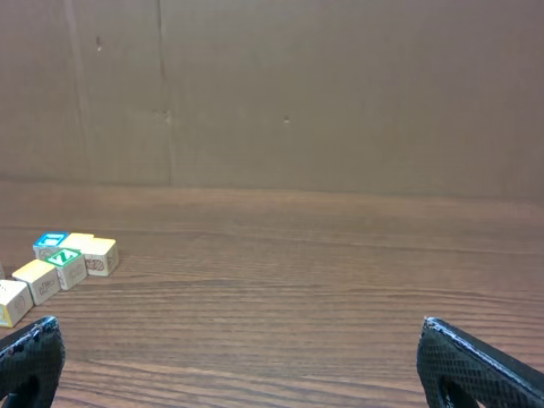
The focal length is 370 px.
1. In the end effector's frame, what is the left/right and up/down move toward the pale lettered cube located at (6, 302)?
left by 8.4 in, down by 5.9 in
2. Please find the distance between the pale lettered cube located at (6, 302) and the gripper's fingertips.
roughly 12.7 in
